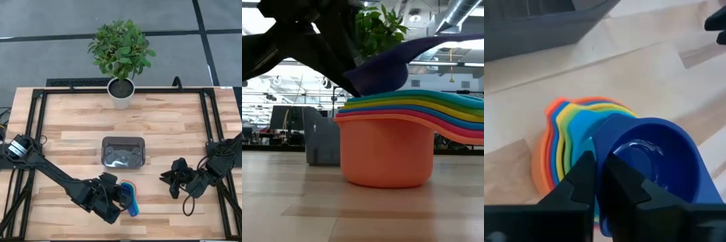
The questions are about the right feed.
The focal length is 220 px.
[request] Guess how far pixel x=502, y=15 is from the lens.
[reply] Approx. 173 millimeters.
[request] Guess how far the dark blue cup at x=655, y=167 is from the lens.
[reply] Approx. 129 millimeters.
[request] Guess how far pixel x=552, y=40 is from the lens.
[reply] Approx. 182 millimeters.
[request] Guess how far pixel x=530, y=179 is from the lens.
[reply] Approx. 155 millimeters.
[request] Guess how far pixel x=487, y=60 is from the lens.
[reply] Approx. 156 millimeters.
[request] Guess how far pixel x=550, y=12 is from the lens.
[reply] Approx. 201 millimeters.
